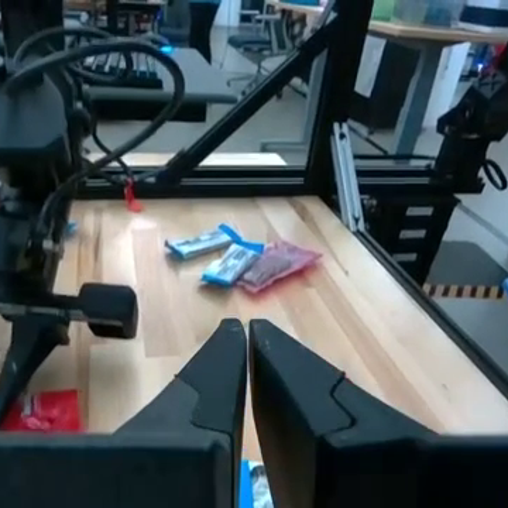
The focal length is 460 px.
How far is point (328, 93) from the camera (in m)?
0.596
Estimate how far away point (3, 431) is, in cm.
29.6
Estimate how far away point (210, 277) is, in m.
0.453
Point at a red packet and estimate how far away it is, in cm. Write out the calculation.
Position in the image: (47, 411)
Endpoints: (8, 414), (78, 410)
Span in pixels = sqrt((78 - 8)**2 + (414 - 410)**2) = 70 px
Real span ~ 4.7 cm
Distance from the camera = focal length * real span / span in pixels = 460 * 4.7 / 70 = 30.9 cm
